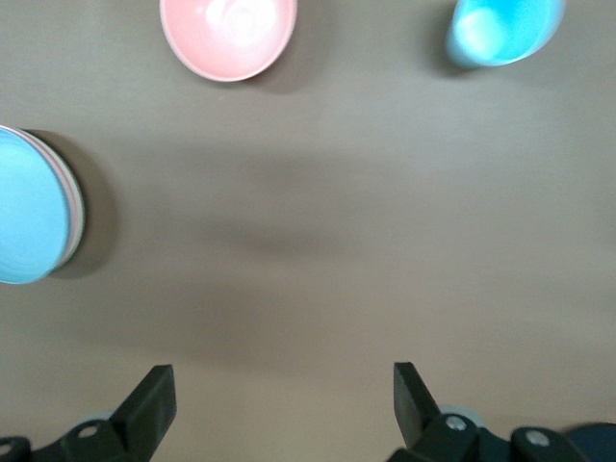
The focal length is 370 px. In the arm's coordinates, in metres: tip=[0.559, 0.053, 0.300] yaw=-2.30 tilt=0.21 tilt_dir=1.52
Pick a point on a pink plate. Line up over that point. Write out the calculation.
Pink plate: at (227, 40)
Going straight down, the gripper lands at: (338, 222)
Gap right in the picture ≈ -0.122 m
Gap up in the picture ≈ 0.204 m
Picture right, in the arm's axes = (cos(yaw), sin(yaw)) = (cos(-2.30), sin(-2.30)) = (-0.666, -0.746)
Picture up, in the arm's axes = (-sin(yaw), cos(yaw)) = (0.746, -0.666)
Move = gap right · picture right + gap up · picture up = -0.122 · (-0.666, -0.746) + 0.204 · (0.746, -0.666) = (0.233, -0.045) m
Goal = tip + move = (0.559, 0.053) + (0.233, -0.045) = (0.792, 0.008) m
Distance to move = √(0.233² + (-0.045)²) = 0.237 m
Lined up before moving (within 0.02 m)? 0.237 ≥ 0.02, so no
